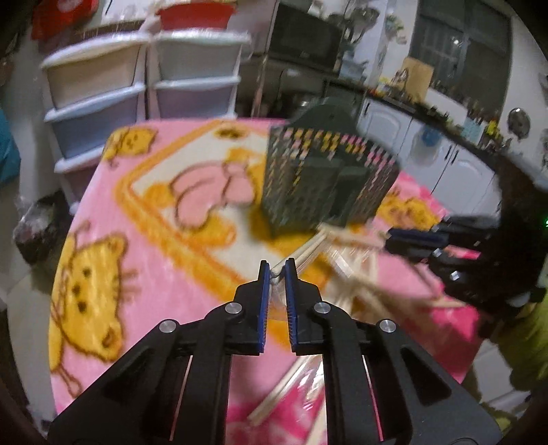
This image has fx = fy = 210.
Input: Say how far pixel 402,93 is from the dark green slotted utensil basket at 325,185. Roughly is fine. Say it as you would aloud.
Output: two hundred four centimetres
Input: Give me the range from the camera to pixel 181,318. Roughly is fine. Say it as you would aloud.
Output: seventeen centimetres
